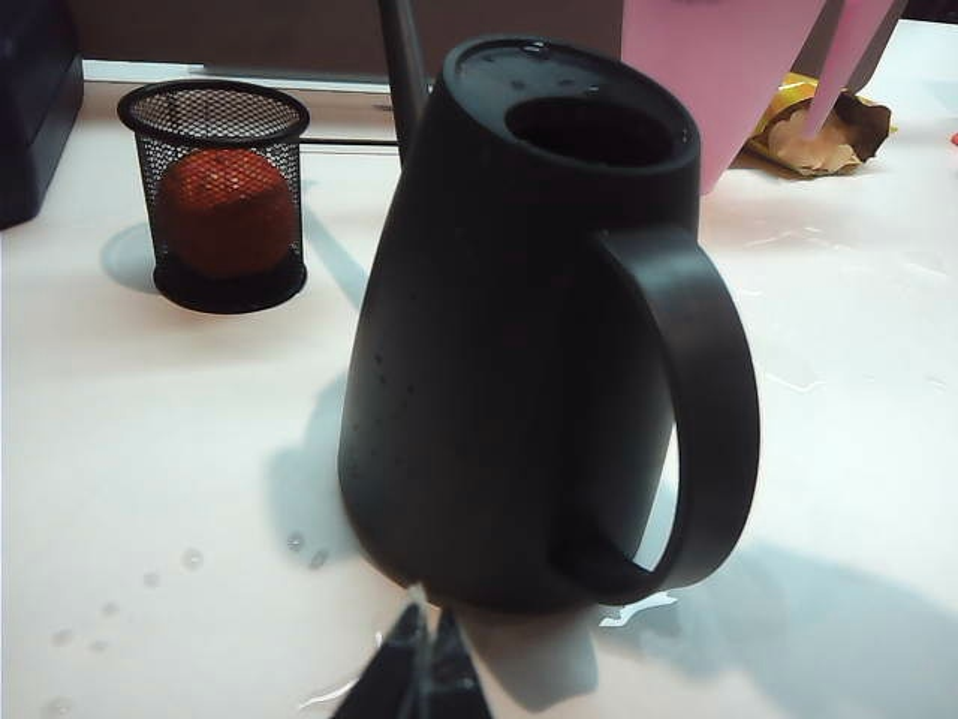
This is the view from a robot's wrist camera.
When the orange ball and the kettle are compared by distance to the camera, the closer is the kettle.
Judging from the image, the kettle is about 0.195 m long.
